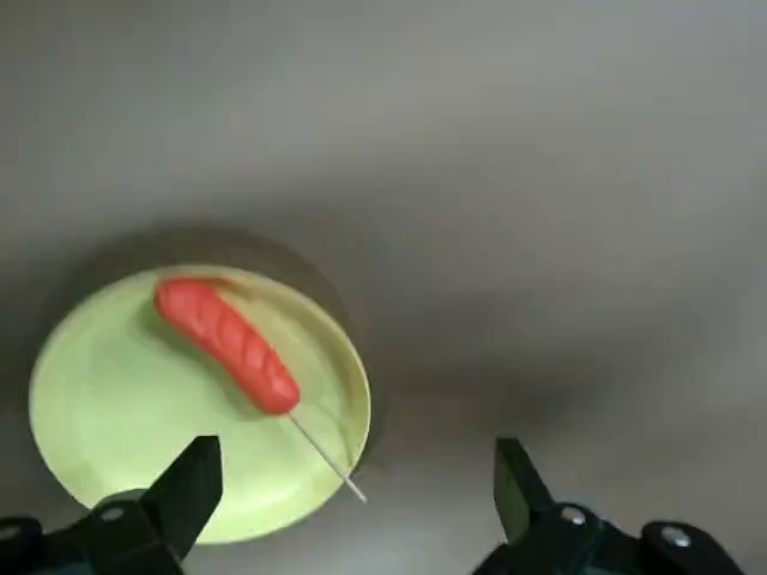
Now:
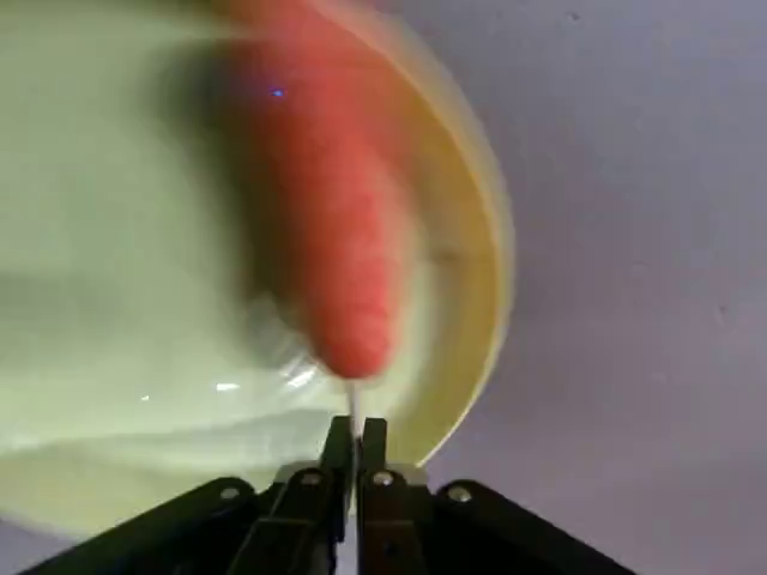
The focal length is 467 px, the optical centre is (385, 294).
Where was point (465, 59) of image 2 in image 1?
[302, 250]
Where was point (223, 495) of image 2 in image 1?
on the gripper
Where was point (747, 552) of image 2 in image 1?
[652, 456]
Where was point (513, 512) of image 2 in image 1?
on the gripper
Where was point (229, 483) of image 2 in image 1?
on the gripper
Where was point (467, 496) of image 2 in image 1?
on the gripper
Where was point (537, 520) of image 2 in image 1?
on the gripper
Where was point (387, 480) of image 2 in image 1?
on the gripper
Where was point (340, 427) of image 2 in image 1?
on the gripper
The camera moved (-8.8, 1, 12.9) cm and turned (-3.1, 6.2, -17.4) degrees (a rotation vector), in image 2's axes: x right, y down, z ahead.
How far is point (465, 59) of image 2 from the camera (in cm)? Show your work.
Match in image 1: (302, 250)
Lens distortion: small
Without the rotation = (302, 250) rotated by (3.1, -6.2, 17.4) degrees = (270, 192)
Disparity in x = 270 − 465 = -195 px
Pixels from centre = 270 − 385 = -115 px
Depth = (focal length × move right − pixels from centre × move ahead) / disparity = (467 × (-8.8) − (-115) × 12.9) / (-195) = (-4109.6 − (-1483.5)) / (-195) = -2626.1 / (-195) = 13.5 cm
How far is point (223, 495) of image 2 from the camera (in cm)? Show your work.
Match in image 1: it moves with the camera, so can't triangulate
Depth ≈ 10.3 cm
